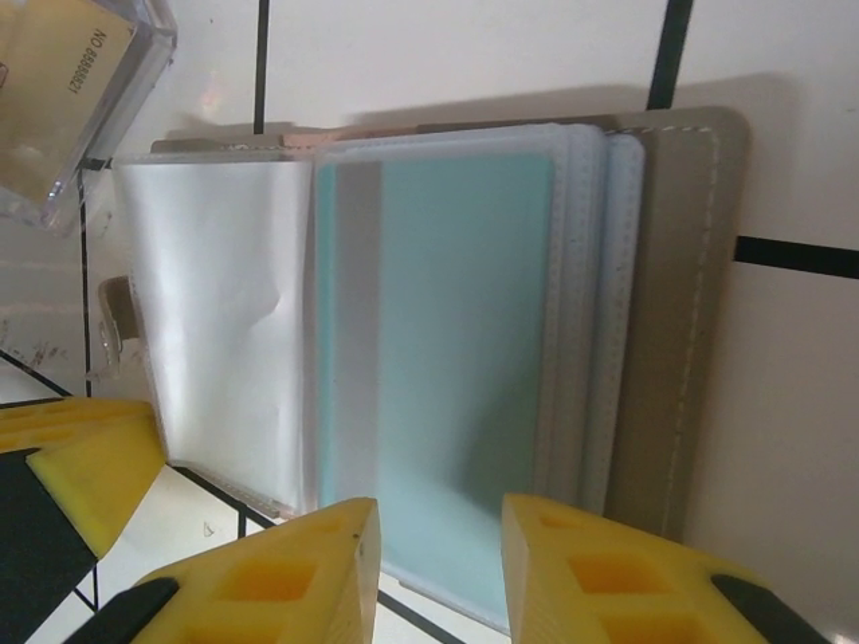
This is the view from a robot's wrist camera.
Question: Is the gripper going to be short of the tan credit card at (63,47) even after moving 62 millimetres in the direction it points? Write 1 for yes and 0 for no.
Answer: 1

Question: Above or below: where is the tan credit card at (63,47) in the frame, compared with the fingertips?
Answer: The tan credit card at (63,47) appears above the fingertips in the frame.

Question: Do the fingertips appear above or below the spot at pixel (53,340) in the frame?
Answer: In the frame, the fingertips are below the spot at pixel (53,340).

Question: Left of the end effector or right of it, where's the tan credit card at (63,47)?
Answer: Pretty sure it's left.

